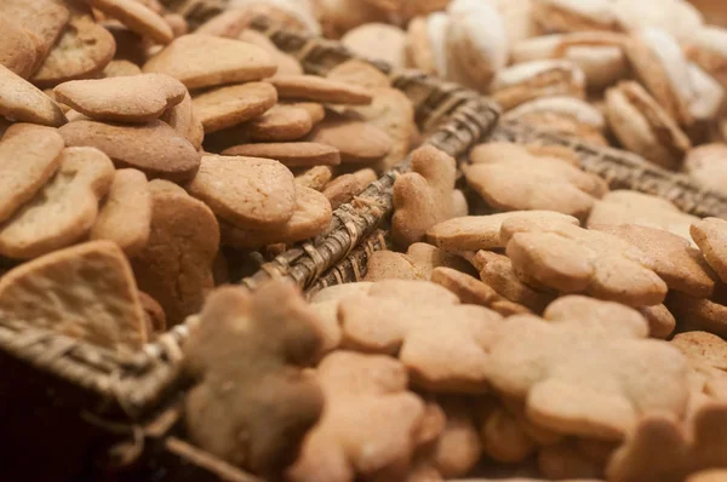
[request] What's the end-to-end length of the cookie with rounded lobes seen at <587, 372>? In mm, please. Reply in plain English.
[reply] It measures roughly 61 mm.
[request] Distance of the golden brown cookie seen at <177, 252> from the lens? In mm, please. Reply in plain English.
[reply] 365 mm, roughly.
